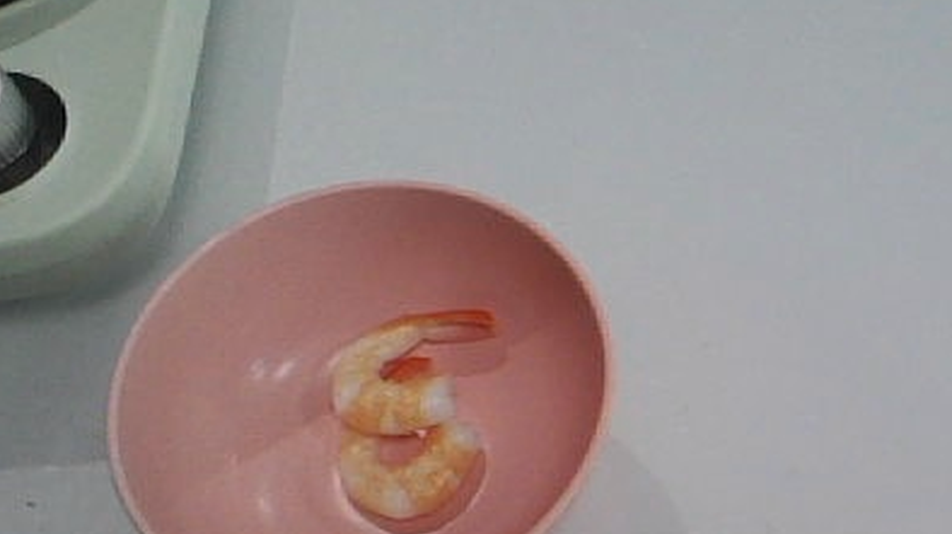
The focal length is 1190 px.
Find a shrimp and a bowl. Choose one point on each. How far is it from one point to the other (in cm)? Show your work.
Shrimp: pixel (390, 395), depth ~ 35.6 cm
Bowl: pixel (223, 426), depth ~ 34.8 cm
Offset in the image plane ~ 4.7 cm
Depth offset = 35.6 - 34.8 = 0.8 cm
Straight-line distance = sqrt(offset in the image plane**2 + depth offset**2) = sqrt(4.7**2 + 0.8**2) = 4.8 cm
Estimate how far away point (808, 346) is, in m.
0.393
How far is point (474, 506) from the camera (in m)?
0.353
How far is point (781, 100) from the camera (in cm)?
44.8
